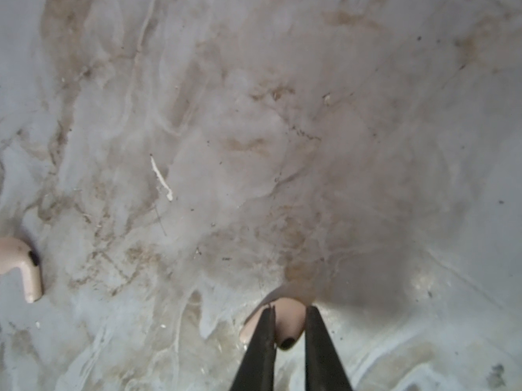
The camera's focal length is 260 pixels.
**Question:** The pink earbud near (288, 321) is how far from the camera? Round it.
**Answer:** roughly 10cm

